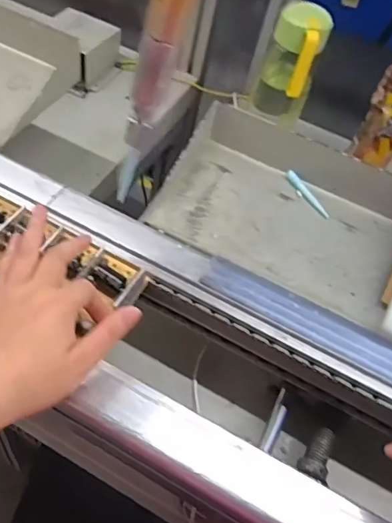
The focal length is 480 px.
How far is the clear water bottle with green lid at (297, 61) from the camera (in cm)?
63.7
